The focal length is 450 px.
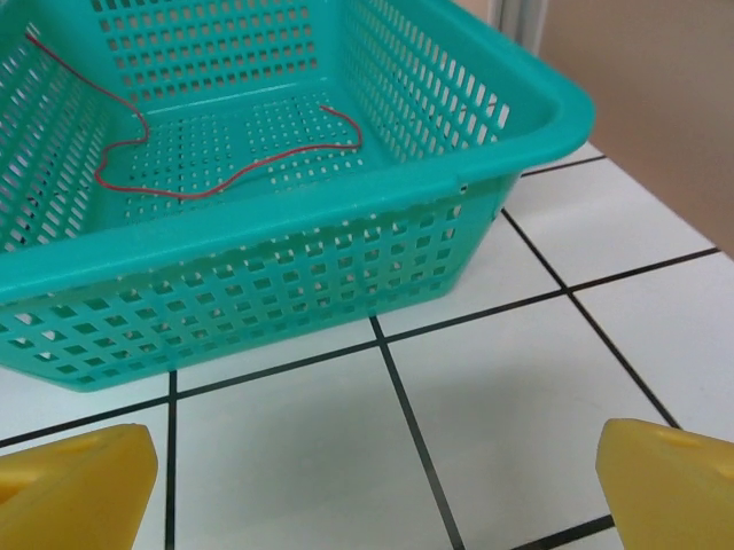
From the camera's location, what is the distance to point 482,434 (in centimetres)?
18.4

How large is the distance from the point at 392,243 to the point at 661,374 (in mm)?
134

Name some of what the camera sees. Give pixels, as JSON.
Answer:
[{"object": "red cable", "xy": [211, 193]}, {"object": "teal basket", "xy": [345, 229]}]

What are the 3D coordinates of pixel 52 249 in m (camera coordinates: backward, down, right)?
(-0.119, -0.008, -0.084)

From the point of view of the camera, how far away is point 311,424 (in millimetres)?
192

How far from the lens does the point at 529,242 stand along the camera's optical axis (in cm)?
26.0

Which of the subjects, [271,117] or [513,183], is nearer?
[513,183]

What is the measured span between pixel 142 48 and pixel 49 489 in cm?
39.7

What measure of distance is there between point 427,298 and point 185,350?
0.383 ft

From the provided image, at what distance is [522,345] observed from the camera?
21.2cm

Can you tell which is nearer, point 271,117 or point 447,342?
point 447,342

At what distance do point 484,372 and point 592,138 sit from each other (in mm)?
269

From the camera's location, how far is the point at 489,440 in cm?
18.2

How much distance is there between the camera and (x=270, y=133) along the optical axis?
14.13 inches

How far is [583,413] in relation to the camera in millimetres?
187

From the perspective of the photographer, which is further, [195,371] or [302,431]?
[195,371]

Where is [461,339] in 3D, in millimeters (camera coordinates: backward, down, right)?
(-216, 29, 45)

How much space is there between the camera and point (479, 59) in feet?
0.642
